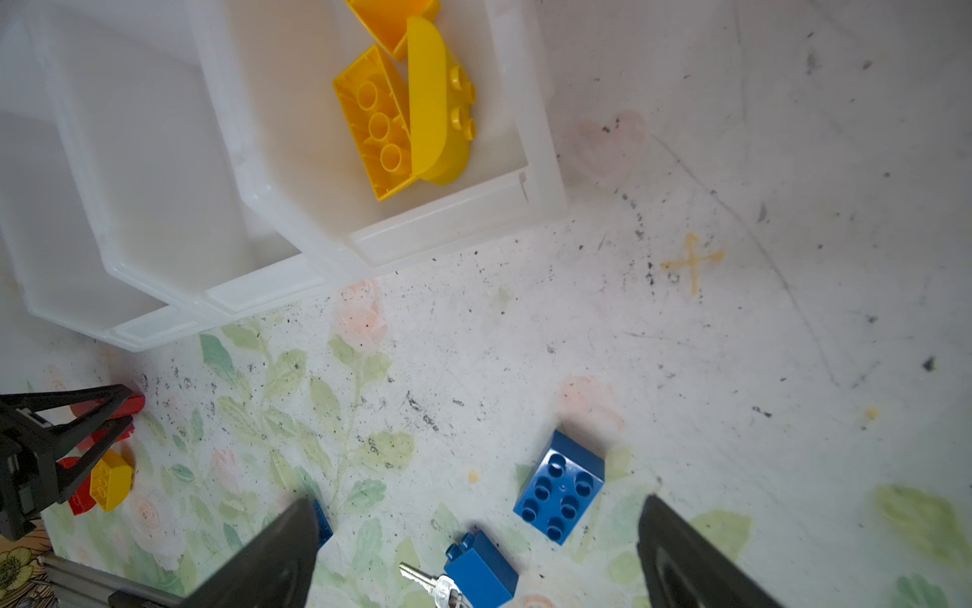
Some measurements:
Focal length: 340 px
From the hand's current position, the blue legos located at (560,487) is to the right.
Measured along the approach axis, the fingertips are short of the blue legos located at (560,487) by 0.06 meters.
